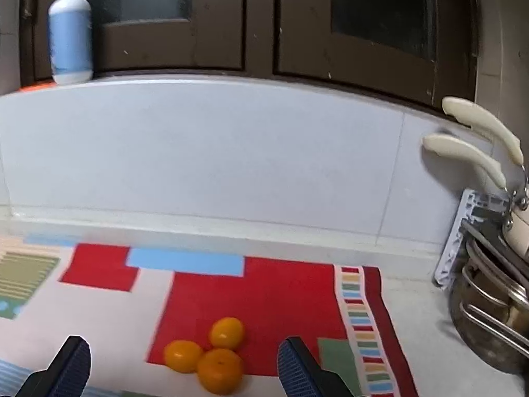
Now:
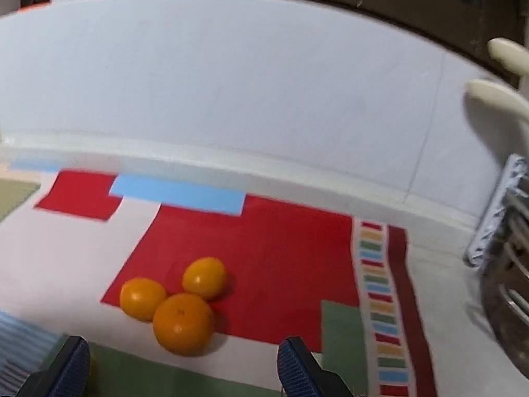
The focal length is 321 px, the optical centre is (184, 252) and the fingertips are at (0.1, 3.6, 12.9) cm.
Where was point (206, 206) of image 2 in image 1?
[213, 270]
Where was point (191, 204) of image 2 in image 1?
[200, 269]
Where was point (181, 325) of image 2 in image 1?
[220, 372]
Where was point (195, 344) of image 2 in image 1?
[231, 386]
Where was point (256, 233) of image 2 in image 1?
[258, 289]
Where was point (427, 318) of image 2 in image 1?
[404, 337]
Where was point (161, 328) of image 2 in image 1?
[205, 377]
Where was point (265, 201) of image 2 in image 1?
[261, 260]
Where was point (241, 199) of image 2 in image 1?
[241, 261]
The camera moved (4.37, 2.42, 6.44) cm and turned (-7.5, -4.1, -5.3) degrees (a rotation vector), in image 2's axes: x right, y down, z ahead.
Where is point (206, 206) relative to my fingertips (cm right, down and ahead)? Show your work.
Same point in image 1: (213, 270)
Lens distortion: small
Without the rotation = (213, 270) rotated by (7.5, 4.1, 5.3) degrees = (237, 232)
Shift in x = 237 - 206 = 31 px
Pixels from centre = 237 - 184 = 53 px
Depth = (focal length * move right - pixels from centre * move ahead) / shift = (321 * 4.37 - 53 * 6.44) / 31 = (1402.77 - 341.32) / 31 = 1061.45 / 31 = 34.2 cm
Right of the camera = (x - centre x) * depth / focal length = (206 - 184) * 34.2 / 321 = 2.3 cm
Down from the camera = (y - centre y) * depth / focal length = (206 - 252) * 34.2 / 321 = -4.9 cm
Offset = (right, down, depth) - fingertips = (2.3, -4.9, 34.2) - (0.1, 3.6, 12.9) = (2.2, -8.5, 21.3) cm
Is that point where the fingertips would close? no
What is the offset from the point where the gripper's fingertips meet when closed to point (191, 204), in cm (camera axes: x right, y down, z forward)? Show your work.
Same point in image 1: (200, 269)
Lens distortion: small
Without the rotation = (200, 269) rotated by (7.5, 4.1, 5.3) degrees = (223, 229)
Shift in x = 223 - 191 = 32 px
Pixels from centre = 223 - 184 = 39 px
Depth = (focal length * move right - pixels from centre * move ahead) / shift = (321 * 4.37 - 39 * 6.44) / 32 = (1402.77 - 251.16) / 32 = 1151.61 / 32 = 36.0 cm
Right of the camera = (x - centre x) * depth / focal length = (191 - 184) * 36.0 / 321 = 0.8 cm
Down from the camera = (y - centre y) * depth / focal length = (204 - 252) * 36.0 / 321 = -5.4 cm
Offset = (right, down, depth) - fingertips = (0.8, -5.4, 36.0) - (0.1, 3.6, 12.9) = (0.7, -9.0, 23.1) cm
Is that point where the fingertips would close? no
